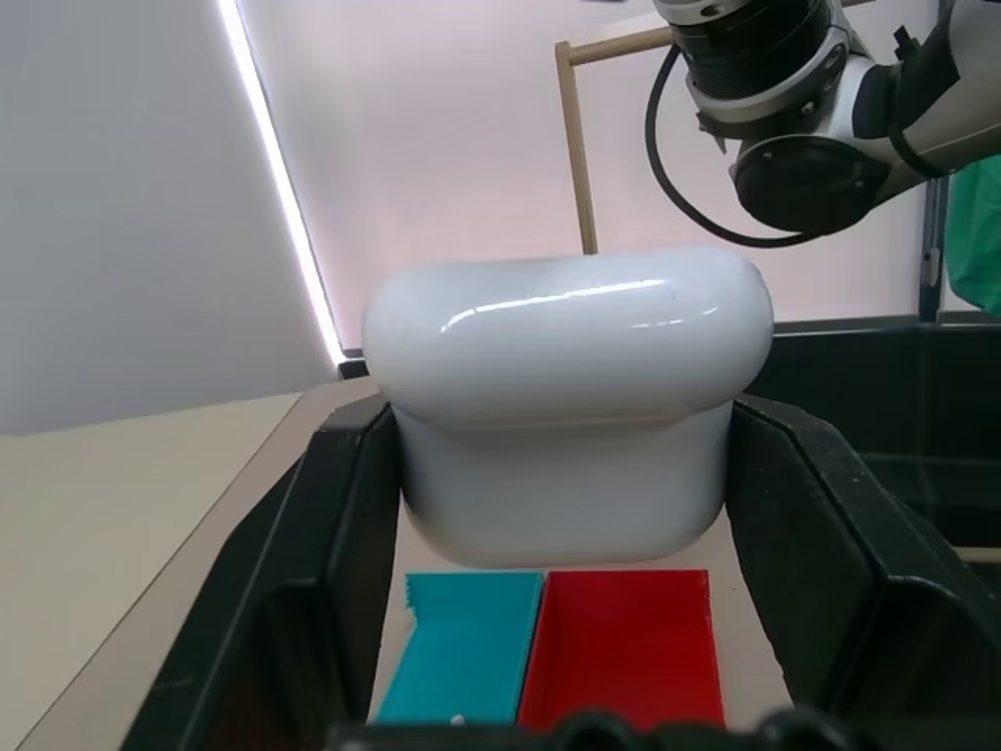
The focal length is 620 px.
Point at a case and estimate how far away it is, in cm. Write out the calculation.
Position in the image: (566, 409)
Edge pixels: (396, 421), (733, 401)
Apparent span = √((733 − 396)² + (421 − 401)²) = 338 px
Real span ≈ 4.7 cm
Depth = focal length × real span / apparent span = 620 × 4.7 / 338 = 8.6 cm
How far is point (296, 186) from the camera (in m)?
1.01
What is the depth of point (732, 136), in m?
0.30
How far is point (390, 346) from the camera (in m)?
0.08
